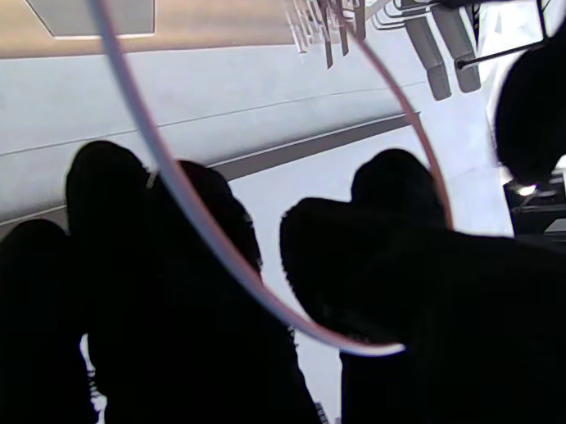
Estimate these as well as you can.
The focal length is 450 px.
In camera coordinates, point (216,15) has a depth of 60.1 centimeters.
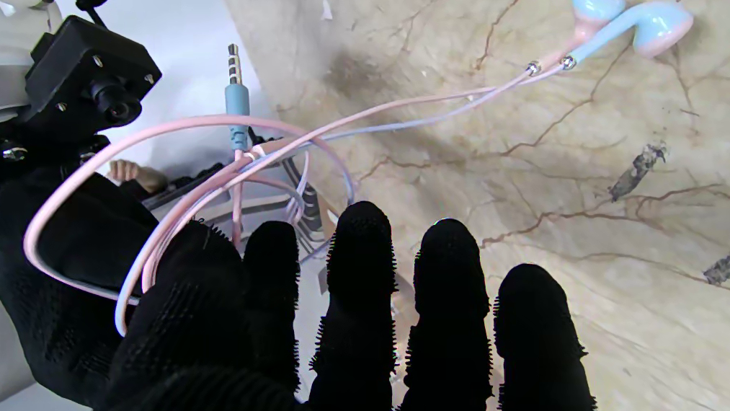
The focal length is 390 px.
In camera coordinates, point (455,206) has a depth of 37.0 centimeters.
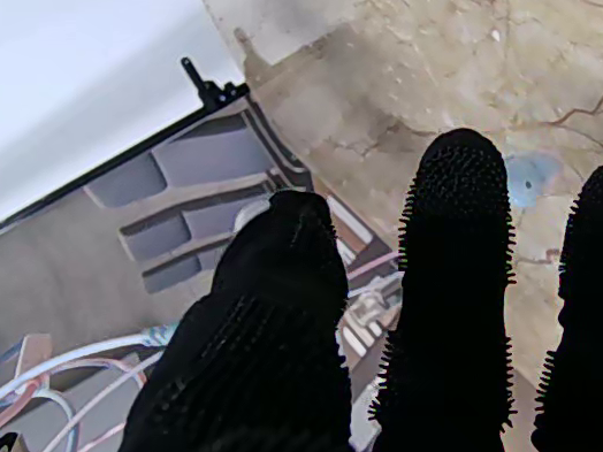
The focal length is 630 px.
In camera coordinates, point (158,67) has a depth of 158.7 centimeters.
